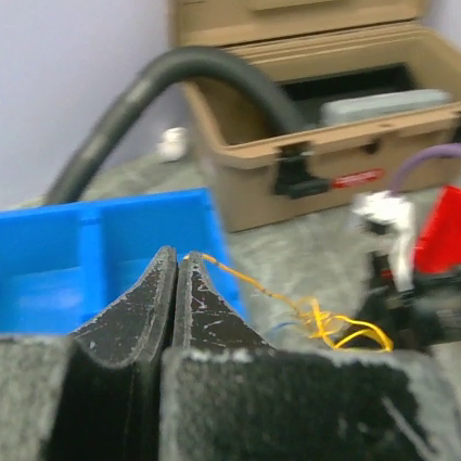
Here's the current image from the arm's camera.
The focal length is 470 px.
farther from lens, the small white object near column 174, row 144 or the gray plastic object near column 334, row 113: the small white object
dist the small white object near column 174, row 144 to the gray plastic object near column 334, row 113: 10.8 inches
